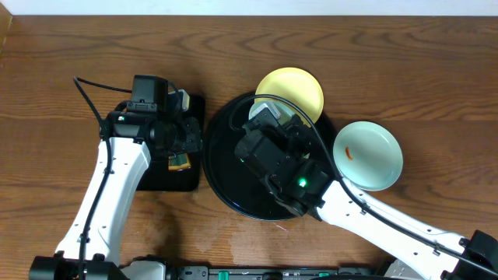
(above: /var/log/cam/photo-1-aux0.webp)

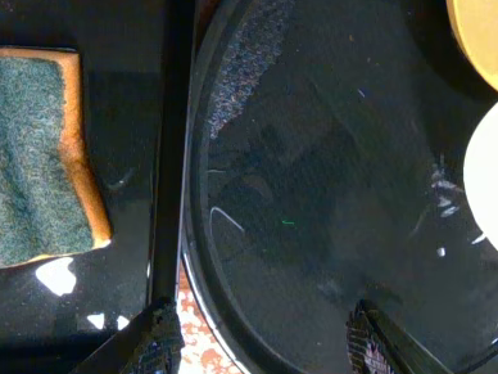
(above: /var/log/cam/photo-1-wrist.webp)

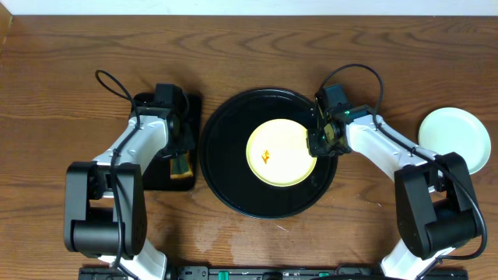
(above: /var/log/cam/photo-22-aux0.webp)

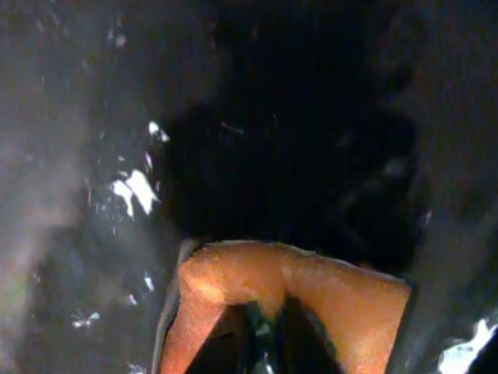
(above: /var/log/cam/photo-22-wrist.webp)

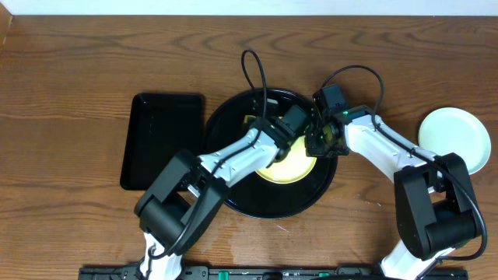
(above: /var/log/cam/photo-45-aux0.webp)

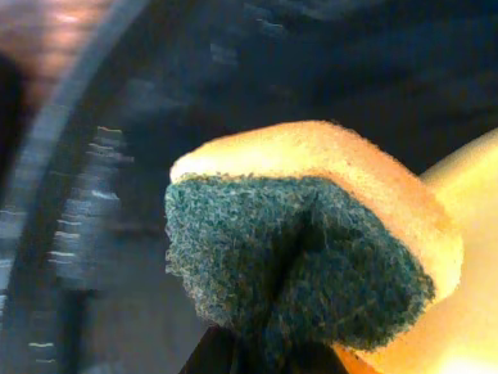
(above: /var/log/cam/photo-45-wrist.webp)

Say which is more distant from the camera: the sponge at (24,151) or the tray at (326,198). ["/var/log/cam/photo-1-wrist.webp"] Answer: tray
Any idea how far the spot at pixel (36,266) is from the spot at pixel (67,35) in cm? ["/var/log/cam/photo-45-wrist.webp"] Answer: 9.5
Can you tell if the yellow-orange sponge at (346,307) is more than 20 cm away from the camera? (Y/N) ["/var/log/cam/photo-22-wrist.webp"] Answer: N
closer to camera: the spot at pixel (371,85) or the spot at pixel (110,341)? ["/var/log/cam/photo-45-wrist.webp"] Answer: spot at pixel (371,85)
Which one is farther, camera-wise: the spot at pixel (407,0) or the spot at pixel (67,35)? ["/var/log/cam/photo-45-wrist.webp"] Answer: spot at pixel (67,35)
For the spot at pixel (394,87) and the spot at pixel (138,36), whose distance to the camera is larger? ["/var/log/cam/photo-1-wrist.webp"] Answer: spot at pixel (394,87)
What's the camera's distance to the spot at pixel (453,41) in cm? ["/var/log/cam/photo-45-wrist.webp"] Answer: 10.9
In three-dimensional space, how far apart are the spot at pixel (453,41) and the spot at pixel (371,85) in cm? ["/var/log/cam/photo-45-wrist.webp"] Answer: 2.4
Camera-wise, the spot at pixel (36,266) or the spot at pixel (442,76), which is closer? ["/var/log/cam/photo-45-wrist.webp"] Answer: spot at pixel (442,76)
